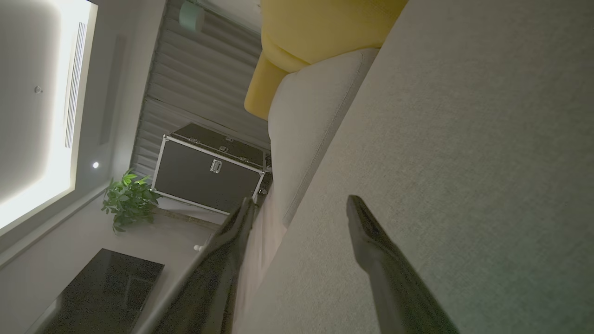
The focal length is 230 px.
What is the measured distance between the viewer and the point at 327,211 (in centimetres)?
31.2

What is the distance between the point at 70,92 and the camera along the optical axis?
2.280 meters

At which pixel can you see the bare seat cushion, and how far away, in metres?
[464, 139], 0.162 metres

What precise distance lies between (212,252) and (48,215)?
3.905m

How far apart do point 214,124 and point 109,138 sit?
4.951ft

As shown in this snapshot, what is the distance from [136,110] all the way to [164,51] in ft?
3.067

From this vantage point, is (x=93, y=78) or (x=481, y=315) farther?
(x=93, y=78)

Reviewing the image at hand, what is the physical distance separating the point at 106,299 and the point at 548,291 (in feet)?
9.795

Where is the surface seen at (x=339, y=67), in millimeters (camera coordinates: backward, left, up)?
(-638, -119, 330)

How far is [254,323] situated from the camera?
17.42 inches

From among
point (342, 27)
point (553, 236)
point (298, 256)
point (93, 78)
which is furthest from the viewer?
point (93, 78)

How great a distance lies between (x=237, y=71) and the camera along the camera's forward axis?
3289mm

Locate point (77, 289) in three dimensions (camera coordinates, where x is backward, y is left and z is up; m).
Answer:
(-2.071, 2.080, -0.983)

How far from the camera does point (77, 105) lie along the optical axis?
238.2 cm

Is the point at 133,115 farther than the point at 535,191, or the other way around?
the point at 133,115

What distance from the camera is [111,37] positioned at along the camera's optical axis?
2577 millimetres

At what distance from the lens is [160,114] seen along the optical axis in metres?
3.412

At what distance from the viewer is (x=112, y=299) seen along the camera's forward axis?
2.140 meters
